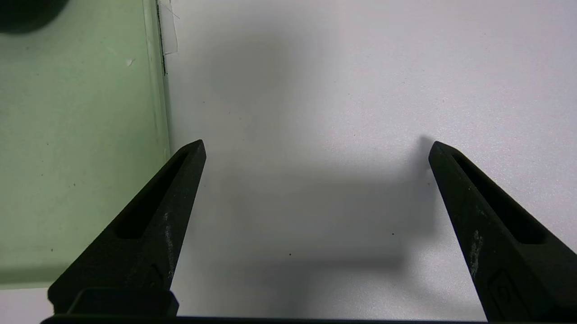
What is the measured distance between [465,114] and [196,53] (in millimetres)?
131

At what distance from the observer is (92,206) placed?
5.98 inches

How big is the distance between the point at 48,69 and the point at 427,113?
0.194 m

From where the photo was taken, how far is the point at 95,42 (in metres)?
0.151

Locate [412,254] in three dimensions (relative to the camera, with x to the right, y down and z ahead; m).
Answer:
(0.055, 0.040, 0.132)

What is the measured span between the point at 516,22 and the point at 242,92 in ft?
0.416

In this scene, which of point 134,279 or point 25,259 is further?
point 25,259

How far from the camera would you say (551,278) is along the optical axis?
66 mm

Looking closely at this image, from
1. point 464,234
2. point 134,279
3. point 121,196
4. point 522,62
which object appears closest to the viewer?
point 134,279

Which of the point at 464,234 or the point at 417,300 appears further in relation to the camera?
the point at 417,300

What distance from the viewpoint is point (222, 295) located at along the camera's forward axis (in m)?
0.144

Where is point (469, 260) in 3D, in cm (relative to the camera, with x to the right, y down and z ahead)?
(5.8, 3.1, 9.5)

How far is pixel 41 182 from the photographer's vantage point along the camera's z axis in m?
0.155

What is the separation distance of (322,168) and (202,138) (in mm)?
61

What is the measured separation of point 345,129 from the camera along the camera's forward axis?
137 mm

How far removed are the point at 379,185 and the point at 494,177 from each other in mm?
50

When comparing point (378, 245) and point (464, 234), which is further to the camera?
point (378, 245)

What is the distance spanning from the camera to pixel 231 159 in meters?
0.144

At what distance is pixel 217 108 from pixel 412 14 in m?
0.102

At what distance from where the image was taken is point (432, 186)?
13.2cm

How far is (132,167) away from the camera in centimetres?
14.9

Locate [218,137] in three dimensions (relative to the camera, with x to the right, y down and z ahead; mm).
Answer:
(-36, -14, 145)

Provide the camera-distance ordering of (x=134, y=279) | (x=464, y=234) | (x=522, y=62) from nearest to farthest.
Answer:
1. (x=134, y=279)
2. (x=464, y=234)
3. (x=522, y=62)
